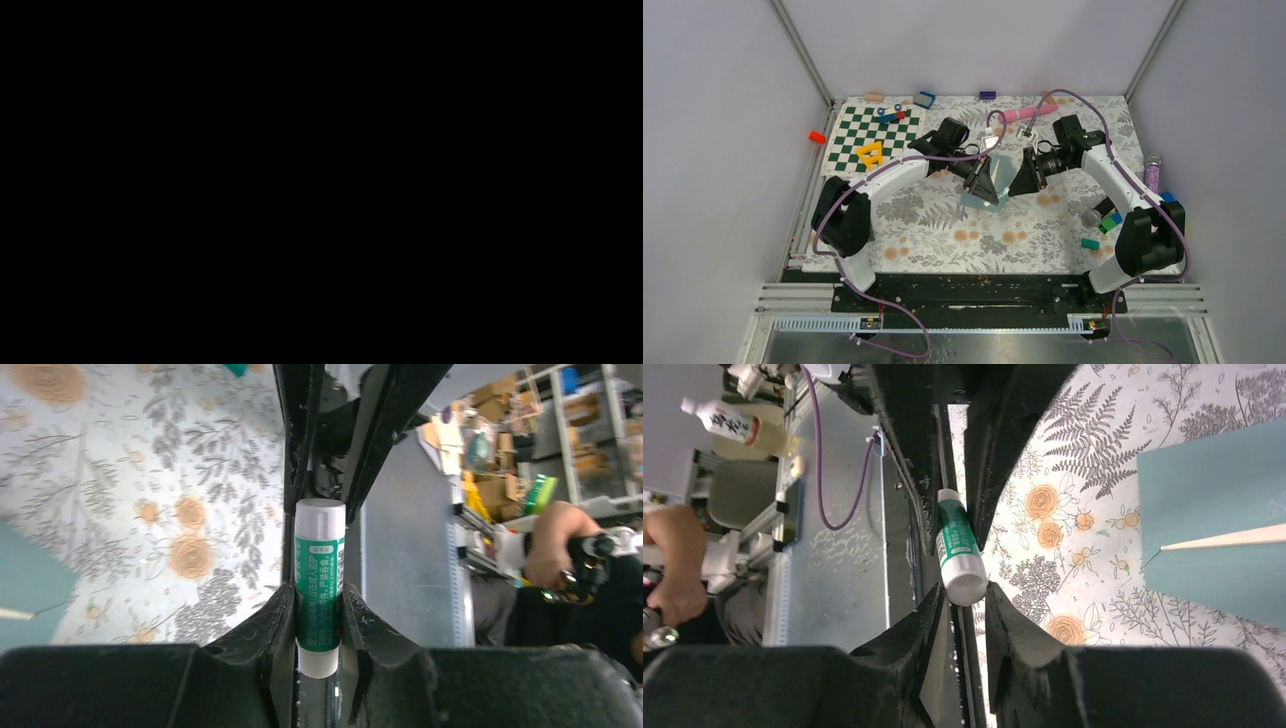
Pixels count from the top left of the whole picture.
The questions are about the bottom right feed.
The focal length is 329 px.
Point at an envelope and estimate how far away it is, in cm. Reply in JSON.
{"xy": [1219, 485], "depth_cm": 26.5}
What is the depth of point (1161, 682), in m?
0.031
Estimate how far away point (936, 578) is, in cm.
44.5
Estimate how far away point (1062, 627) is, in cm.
32.5
